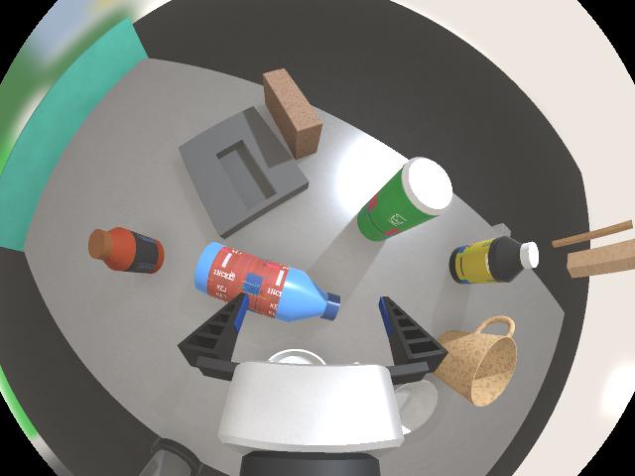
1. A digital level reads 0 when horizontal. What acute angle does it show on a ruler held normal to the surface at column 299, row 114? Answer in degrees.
90
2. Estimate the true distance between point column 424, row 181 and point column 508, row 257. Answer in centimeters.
16
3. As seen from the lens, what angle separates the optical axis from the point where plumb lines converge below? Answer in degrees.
12
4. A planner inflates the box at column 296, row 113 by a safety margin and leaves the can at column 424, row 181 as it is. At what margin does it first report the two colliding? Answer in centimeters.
10
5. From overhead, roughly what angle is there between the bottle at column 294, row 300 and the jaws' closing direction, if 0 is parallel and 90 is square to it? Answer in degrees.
15
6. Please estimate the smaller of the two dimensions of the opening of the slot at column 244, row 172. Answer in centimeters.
4
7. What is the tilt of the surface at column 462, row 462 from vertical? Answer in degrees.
90
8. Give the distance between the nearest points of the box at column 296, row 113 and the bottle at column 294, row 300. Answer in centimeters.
14
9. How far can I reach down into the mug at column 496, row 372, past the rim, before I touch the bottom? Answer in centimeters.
10
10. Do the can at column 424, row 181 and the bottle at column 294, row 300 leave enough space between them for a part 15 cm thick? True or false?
false
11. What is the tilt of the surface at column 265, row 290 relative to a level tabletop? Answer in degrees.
0
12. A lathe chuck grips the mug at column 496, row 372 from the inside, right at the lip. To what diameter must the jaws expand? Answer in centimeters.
9
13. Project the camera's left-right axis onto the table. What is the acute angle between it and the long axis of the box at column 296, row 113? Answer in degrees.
64
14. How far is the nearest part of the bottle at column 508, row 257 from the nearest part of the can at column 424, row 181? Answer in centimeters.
11
